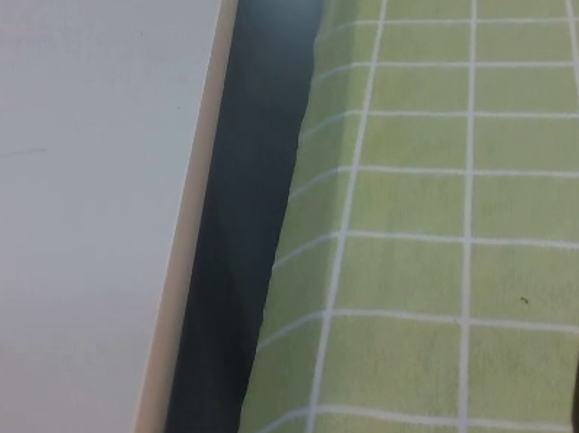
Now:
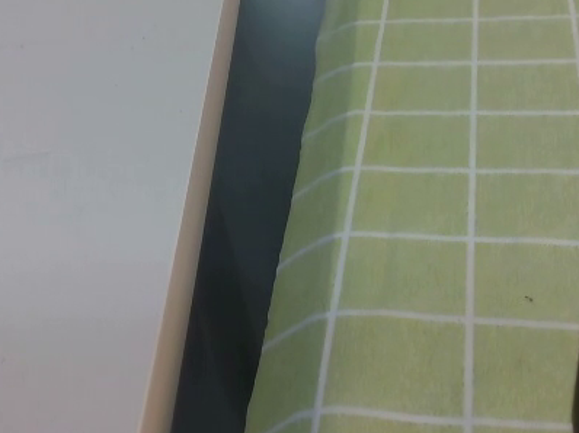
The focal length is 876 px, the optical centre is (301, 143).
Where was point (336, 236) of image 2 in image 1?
[333, 235]
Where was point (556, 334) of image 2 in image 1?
[551, 336]
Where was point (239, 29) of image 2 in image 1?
[237, 27]
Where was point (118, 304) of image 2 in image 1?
[113, 301]
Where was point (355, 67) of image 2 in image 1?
[353, 67]
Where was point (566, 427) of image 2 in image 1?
[563, 428]
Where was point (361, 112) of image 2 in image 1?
[359, 112]
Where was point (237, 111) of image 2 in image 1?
[234, 109]
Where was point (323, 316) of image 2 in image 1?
[319, 315]
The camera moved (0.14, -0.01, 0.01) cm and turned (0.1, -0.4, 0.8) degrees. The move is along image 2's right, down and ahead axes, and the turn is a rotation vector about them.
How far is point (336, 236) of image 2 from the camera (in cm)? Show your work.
In image 1: (333, 235)
Lens distortion: small
With the camera's turn undone = (333, 235) rotated by (-0.1, 0.4, -0.8) degrees = (340, 236)
Disparity in x = 340 - 336 = 4 px, too small to triangulate
Depth by eye ≈ 35.2 cm
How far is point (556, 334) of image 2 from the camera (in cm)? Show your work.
In image 1: (551, 336)
Lens distortion: small
With the camera's turn undone = (551, 336) rotated by (-0.1, 0.4, -0.8) degrees = (560, 334)
Disparity in x = 560 - 556 = 4 px, too small to triangulate
Depth by eye ≈ 30.1 cm
